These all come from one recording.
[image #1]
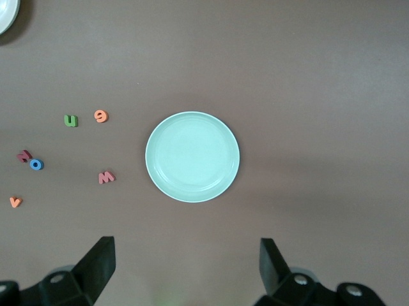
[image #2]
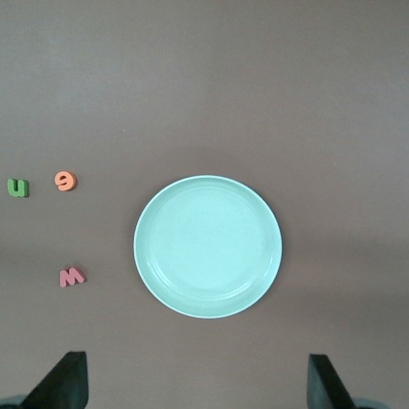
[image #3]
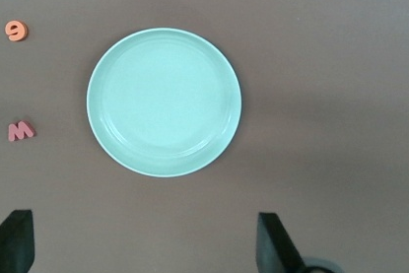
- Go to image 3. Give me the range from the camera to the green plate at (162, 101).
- 510 millimeters
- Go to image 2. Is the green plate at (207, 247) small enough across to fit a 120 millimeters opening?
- no
